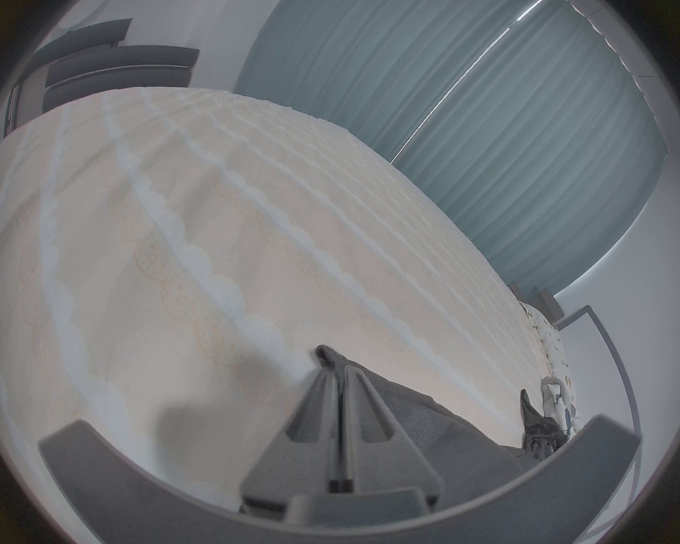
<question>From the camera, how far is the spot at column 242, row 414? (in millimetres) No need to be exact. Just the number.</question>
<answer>61</answer>
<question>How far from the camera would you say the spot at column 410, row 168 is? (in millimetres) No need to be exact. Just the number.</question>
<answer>1115</answer>
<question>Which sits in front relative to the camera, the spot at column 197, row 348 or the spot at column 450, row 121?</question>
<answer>spot at column 197, row 348</answer>
